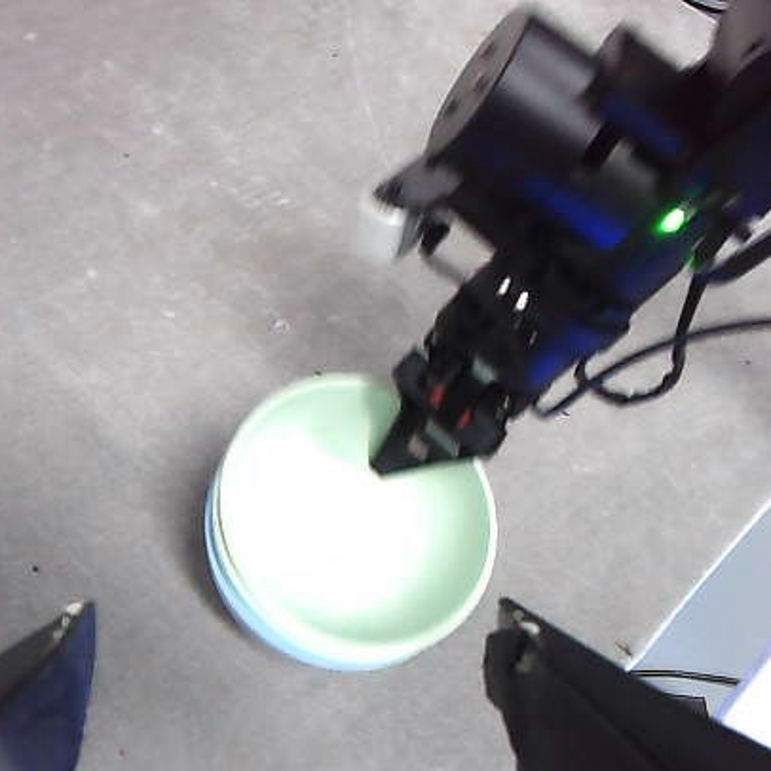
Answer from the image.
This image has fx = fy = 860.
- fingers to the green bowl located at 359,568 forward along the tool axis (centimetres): 27.8
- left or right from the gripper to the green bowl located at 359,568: right
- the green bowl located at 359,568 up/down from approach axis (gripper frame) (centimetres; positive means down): 13.7
